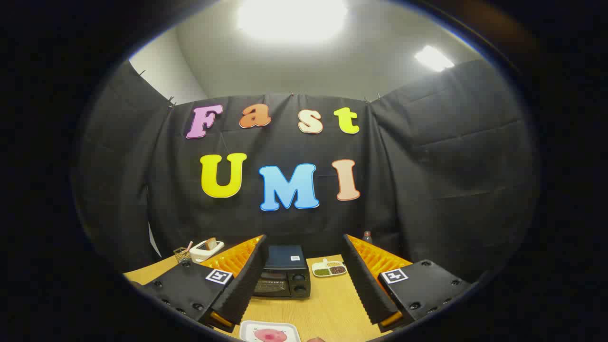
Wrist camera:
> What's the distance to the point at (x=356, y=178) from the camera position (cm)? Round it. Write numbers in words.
ninety-four centimetres
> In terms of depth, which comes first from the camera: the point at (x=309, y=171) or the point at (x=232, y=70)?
the point at (x=309, y=171)
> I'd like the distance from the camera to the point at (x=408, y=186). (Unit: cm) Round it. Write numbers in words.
seventy-five centimetres
